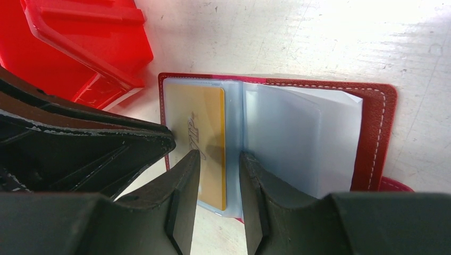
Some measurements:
By how much, and which way, is the gold card off to the side of the gripper? 1.7 cm to the left.
Along the approach direction, how far must the gripper still advance to reach the gold card? About 2.7 cm.
